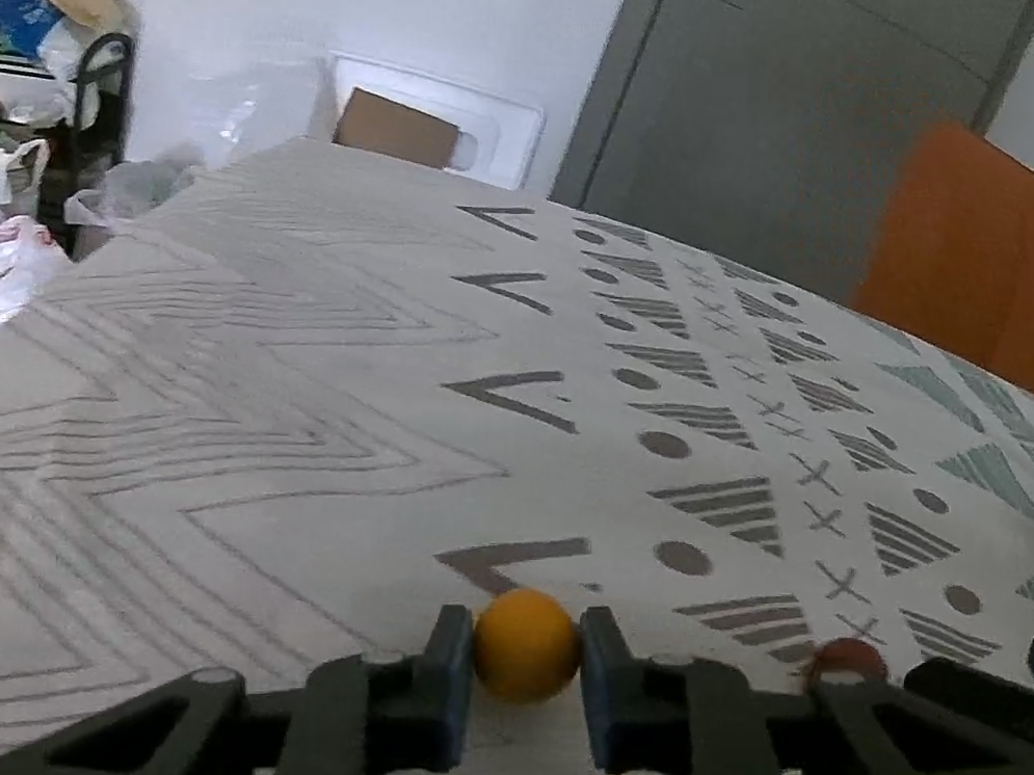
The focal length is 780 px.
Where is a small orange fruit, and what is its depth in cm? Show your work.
Location: (526, 658)
Endpoints: (527, 588), (527, 704)
Apparent size = 704 - 588 = 116 px
True size: about 2.2 cm
Depth = focal length * true size / apparent size = 780 * 2.2 / 116 = 14.8 cm
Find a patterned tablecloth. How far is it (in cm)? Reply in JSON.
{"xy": [290, 413], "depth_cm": 21.8}
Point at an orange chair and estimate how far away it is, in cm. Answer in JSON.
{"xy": [1017, 278], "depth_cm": 73.1}
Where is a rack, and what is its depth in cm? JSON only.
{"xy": [116, 78], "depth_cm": 137.7}
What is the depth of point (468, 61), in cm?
145.5
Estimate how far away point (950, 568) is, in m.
0.270
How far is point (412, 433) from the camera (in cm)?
23.0
